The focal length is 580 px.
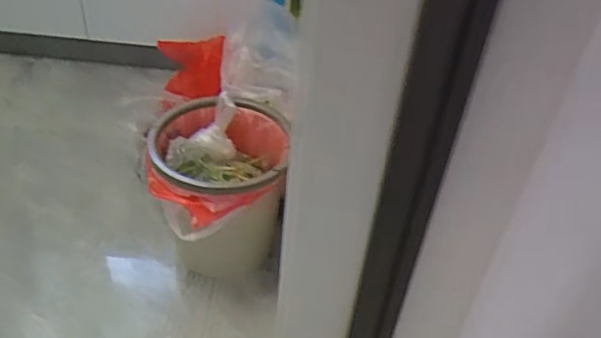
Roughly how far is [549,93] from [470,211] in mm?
224

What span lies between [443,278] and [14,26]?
168.3 cm

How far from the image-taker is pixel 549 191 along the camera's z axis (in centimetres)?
68.5

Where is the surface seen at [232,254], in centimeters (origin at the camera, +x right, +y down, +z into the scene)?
(-13.7, 17.2, 116.6)

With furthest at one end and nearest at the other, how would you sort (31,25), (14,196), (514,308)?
1. (31,25)
2. (14,196)
3. (514,308)

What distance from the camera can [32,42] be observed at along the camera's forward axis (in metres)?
1.93

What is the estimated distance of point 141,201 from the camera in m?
1.36

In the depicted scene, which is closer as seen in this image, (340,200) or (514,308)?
(340,200)

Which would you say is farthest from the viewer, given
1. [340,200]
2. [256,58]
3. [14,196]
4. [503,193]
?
[256,58]

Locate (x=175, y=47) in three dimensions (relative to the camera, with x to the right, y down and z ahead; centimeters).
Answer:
(-33.7, -32.7, 156.6)

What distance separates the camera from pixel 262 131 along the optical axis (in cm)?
116.8

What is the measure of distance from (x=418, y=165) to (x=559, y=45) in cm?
25.4

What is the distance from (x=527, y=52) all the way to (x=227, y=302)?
0.82 metres

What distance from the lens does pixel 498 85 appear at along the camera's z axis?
55.5 centimetres

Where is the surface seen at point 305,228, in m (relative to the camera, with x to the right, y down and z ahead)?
(0.007, 0.083, 0.808)

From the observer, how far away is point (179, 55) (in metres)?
1.58

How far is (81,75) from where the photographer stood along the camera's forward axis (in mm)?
1927

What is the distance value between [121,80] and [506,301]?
1477mm

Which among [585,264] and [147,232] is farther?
[147,232]

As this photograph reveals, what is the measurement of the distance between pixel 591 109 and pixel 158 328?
0.83 metres

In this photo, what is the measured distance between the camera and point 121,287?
115.1 cm

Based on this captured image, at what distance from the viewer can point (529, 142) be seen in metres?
0.62

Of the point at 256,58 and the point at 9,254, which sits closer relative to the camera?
the point at 9,254
